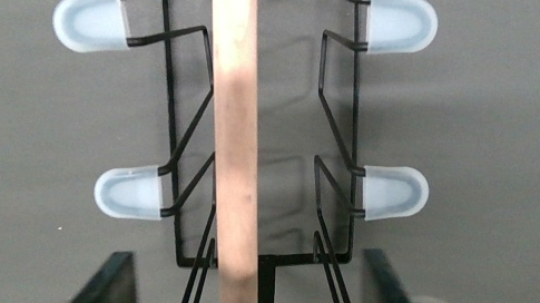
Which direction, right or left, would a camera pan that heads away from the pale-blue pegs?
right
From the camera's view, which side of the gripper is the pale-blue pegs not on, left or right?
right
